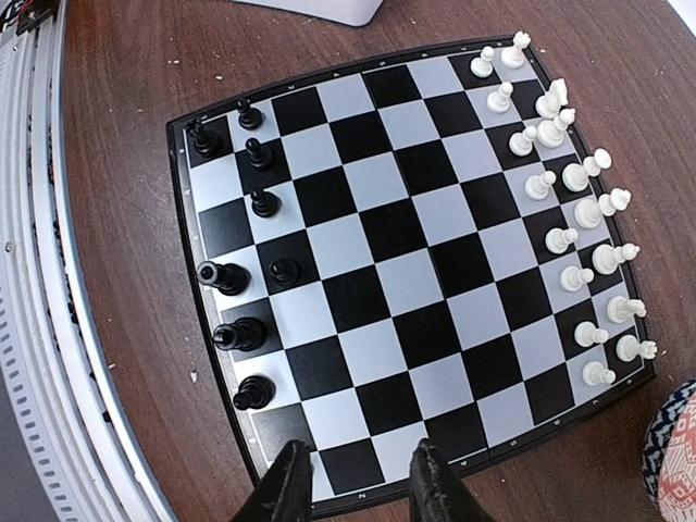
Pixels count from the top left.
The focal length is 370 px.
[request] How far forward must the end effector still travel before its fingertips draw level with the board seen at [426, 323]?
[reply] The board seen at [426, 323] is 10.9 centimeters ahead.
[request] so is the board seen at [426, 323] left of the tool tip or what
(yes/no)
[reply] No.
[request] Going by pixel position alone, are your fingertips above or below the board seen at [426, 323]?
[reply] In the frame, the fingertips are below the board seen at [426, 323].
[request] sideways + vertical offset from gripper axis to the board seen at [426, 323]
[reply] You'd move 3.9 centimeters to the right and 2.8 centimeters down.
